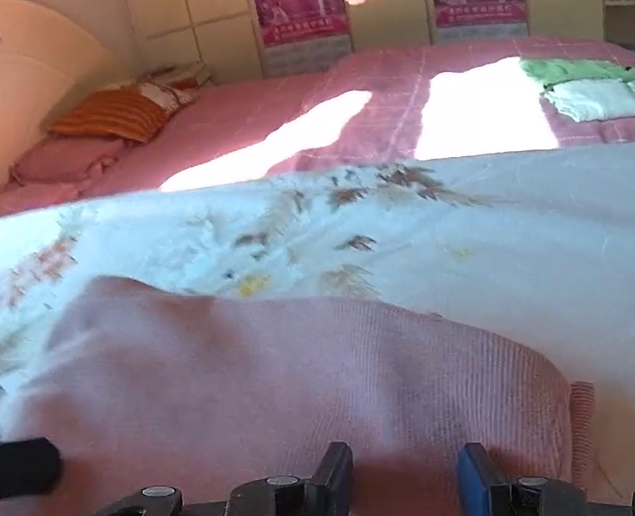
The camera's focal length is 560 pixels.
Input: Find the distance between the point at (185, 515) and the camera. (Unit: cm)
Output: 8.8
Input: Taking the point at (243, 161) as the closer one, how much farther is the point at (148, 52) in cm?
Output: 125.1
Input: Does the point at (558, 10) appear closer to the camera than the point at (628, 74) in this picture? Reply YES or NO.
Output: NO
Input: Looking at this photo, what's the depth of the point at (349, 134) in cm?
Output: 113.9
